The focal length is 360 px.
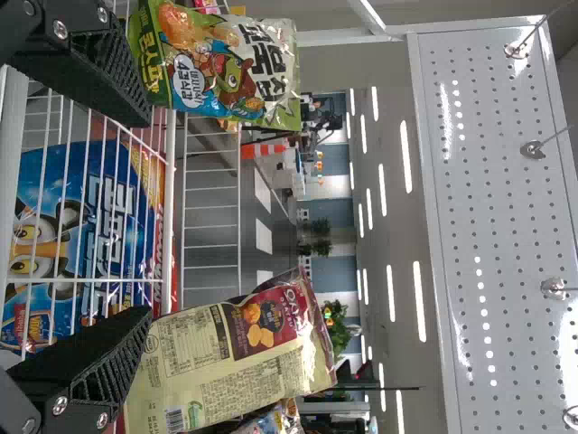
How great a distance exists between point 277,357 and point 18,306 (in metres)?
0.284

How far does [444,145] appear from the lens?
0.461 metres

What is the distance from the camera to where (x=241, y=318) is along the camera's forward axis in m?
0.382

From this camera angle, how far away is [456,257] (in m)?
0.437

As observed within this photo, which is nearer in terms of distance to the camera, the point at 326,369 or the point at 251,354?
the point at 251,354

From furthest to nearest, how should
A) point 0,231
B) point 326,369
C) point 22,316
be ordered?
point 326,369
point 22,316
point 0,231

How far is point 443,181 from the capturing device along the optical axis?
0.452m

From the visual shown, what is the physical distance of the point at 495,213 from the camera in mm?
440

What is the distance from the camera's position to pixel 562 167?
1.480ft

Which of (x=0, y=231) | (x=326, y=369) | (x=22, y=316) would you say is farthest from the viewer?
(x=326, y=369)

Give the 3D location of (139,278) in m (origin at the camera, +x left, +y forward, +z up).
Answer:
(0.189, 0.438, -0.078)

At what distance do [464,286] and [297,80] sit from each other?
0.345 metres

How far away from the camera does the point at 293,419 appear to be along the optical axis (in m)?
0.410

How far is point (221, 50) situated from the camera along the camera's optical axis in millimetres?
410

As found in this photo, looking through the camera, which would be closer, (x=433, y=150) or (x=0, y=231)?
(x=0, y=231)

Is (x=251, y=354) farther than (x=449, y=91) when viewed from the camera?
No

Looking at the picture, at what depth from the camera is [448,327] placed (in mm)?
419

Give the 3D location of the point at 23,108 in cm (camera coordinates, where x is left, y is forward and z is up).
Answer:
(18.8, 24.5, 7.4)

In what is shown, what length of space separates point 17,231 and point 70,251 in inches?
2.26

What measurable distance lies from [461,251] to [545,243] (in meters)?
0.102

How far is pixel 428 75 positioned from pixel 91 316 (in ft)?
1.694

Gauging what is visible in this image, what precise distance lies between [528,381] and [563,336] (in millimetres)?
66

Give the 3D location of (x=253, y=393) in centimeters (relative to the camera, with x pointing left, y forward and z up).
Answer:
(4.2, 37.4, -18.9)
